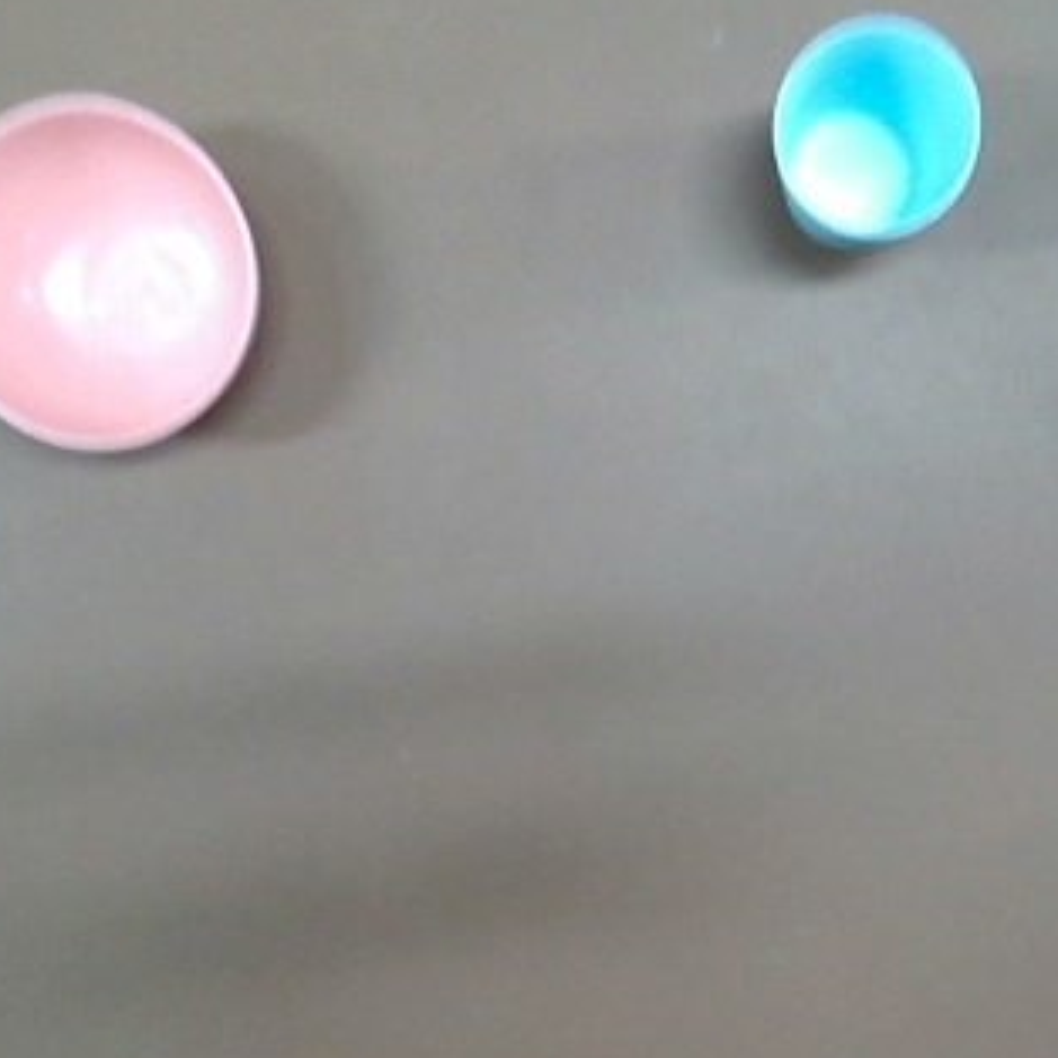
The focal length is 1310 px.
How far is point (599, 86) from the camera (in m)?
0.55
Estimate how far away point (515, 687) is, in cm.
59.0
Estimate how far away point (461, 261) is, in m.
0.56
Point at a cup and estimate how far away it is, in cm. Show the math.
Pixel: (877, 106)
Edge pixels: (772, 130), (978, 130)
Apparent size = 978 − 772 = 206 px
Actual size ≈ 8.0 cm
Distance from the camera = focal length × actual size / apparent size = 1310 × 8.0 / 206 = 50.9 cm
